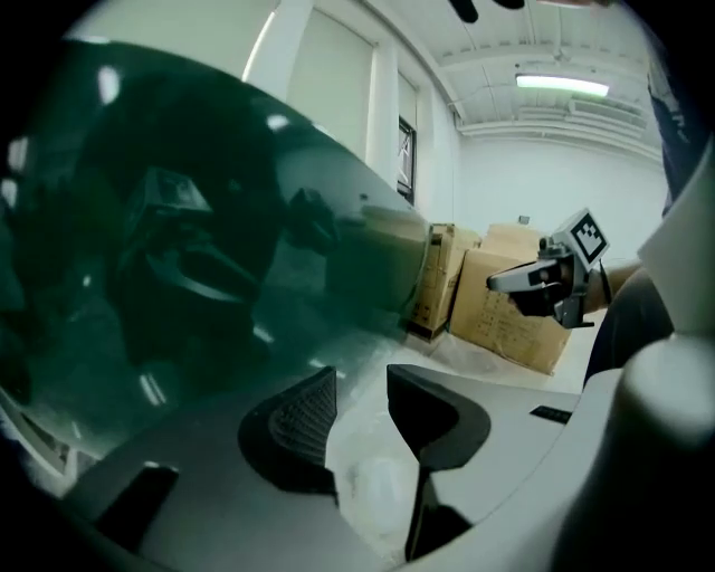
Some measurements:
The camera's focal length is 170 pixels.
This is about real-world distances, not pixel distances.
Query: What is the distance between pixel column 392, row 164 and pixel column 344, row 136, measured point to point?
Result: 403 mm.
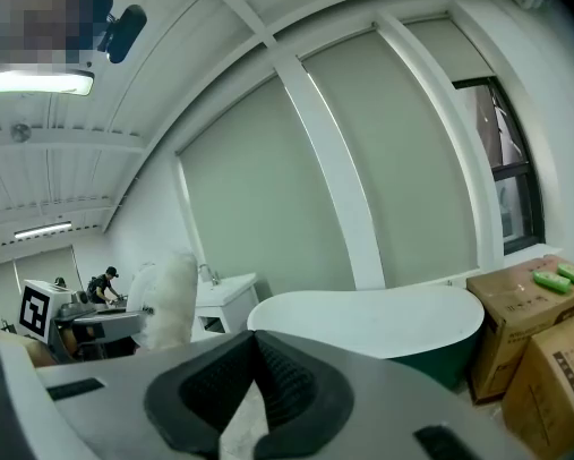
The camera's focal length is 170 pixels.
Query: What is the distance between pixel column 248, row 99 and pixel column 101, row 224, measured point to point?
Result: 4635 mm.
